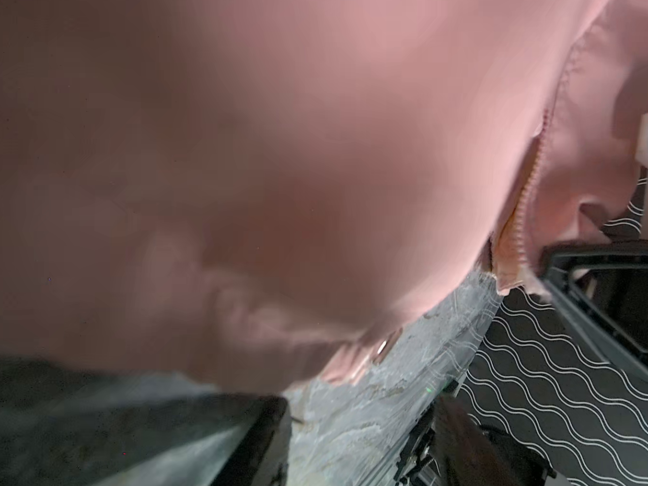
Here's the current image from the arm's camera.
How far off is the spot at pixel <629, 320> from whoever took this picture, in metres? Format: JSON
=> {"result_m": 0.146}
Does the spot at pixel <568, 282> appear closer to the camera than the spot at pixel <167, 470> in this picture? Format: JSON
=> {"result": false}
Is the spot at pixel <450, 466> out past 0.04 m from the camera? Format: JSON
=> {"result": true}
How far into the scene is the spot at pixel <538, 366>, counting from the camera, in metres? Format: JSON
=> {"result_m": 0.615}
Checking: how far is the spot at pixel <588, 283> from my camera right now, in metres? Format: JSON
=> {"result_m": 0.146}
Work out how far the spot at pixel <377, 434> is from the camera's viewpoint. Use metres. Format: JSON
=> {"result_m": 0.235}
